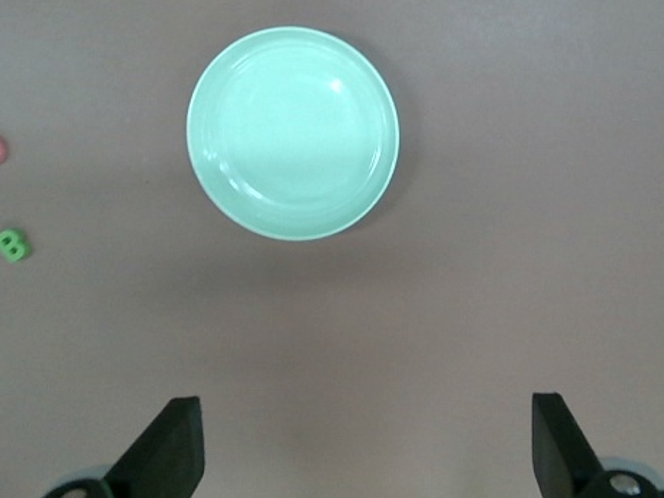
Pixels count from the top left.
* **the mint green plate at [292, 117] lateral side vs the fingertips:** left
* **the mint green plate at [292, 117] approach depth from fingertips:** 39.0 centimeters
